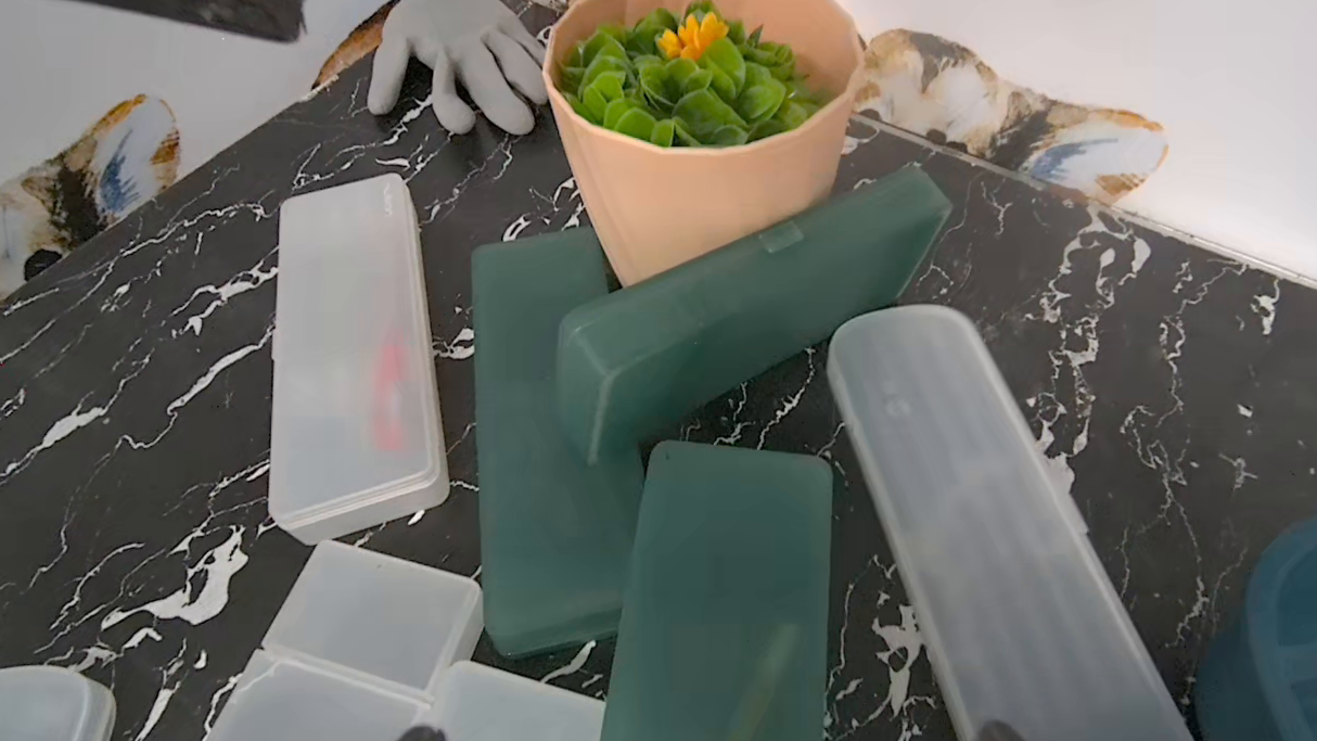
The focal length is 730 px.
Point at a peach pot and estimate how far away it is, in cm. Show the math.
Location: (670, 199)
Edge pixels: (568, 155), (857, 35)
Size in the image = √((857 - 568)² + (155 - 35)²) = 313 px
Actual size ≈ 13.6 cm
Depth = focal length × actual size / size in the image = 730 × 13.6 / 313 = 31.7 cm
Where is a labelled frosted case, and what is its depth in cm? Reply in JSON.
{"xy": [1039, 655], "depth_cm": 27.5}
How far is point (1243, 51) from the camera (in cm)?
37.3
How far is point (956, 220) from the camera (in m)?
0.422
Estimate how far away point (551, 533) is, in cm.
28.5
